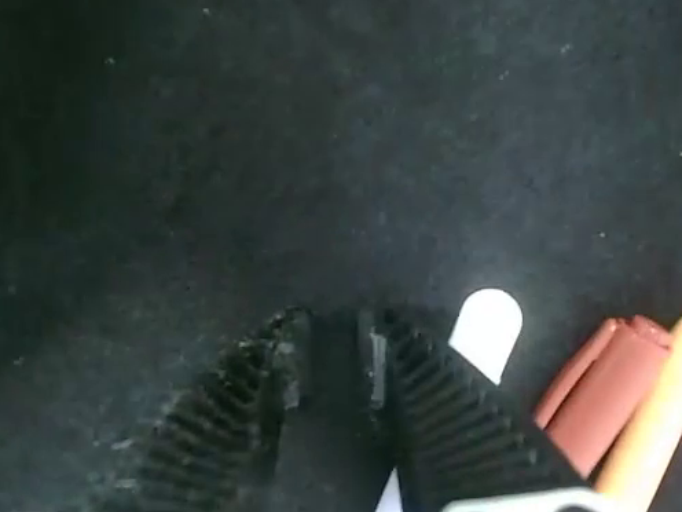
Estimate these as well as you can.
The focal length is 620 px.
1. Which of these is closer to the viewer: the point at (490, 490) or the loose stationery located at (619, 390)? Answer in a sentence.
In the comparison between the point at (490, 490) and the loose stationery located at (619, 390), the closer to the camera is the point at (490, 490).
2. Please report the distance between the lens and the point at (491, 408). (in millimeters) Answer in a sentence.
The estimated depth of the point at (491, 408) from the camera is 100 millimeters.
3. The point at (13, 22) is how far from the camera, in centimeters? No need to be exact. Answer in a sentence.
In camera coordinates, the point at (13, 22) has a depth of 11 centimeters.
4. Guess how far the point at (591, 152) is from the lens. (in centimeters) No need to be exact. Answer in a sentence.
Along the camera's viewing axis, the point at (591, 152) is 12 centimeters out.
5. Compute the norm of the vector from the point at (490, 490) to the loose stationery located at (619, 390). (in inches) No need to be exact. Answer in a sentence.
The distance of the point at (490, 490) from the loose stationery located at (619, 390) is about 2 inches.
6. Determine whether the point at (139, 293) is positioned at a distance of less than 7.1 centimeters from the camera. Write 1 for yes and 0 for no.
0
